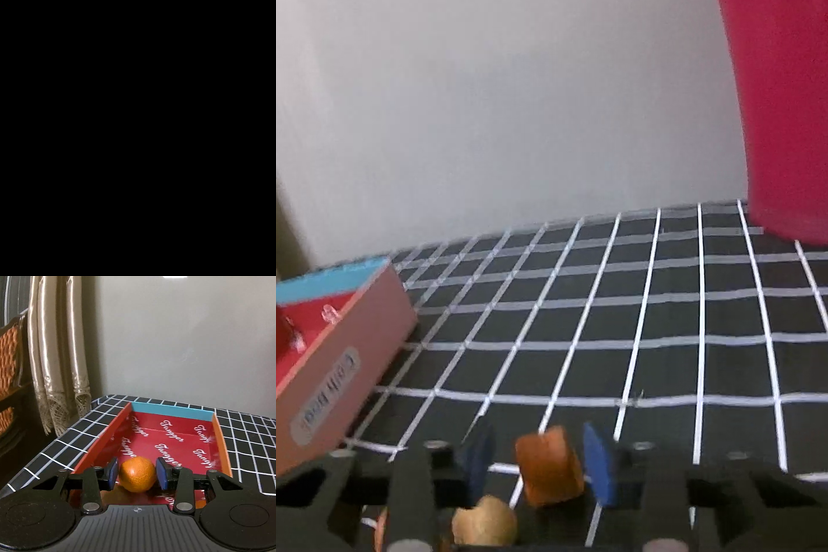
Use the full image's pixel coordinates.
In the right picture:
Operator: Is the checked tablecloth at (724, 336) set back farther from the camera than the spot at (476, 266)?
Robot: No
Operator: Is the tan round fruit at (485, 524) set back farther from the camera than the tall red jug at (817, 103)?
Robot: No
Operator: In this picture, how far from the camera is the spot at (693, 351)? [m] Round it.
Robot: 0.23 metres
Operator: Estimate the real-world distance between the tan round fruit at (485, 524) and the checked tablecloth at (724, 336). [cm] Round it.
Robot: 16 centimetres
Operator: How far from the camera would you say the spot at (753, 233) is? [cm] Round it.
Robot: 32 centimetres
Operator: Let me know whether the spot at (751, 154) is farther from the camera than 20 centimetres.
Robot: Yes
